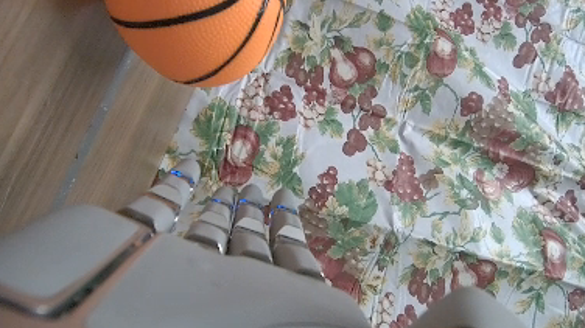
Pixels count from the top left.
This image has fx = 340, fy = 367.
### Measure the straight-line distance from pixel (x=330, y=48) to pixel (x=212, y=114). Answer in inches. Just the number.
9.3

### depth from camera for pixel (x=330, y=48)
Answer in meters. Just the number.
0.616

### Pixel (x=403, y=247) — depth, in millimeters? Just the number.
575

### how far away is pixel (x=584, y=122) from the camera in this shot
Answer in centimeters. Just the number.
67.3

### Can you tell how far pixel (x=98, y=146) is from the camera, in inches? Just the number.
12.0

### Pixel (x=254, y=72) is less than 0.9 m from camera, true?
yes

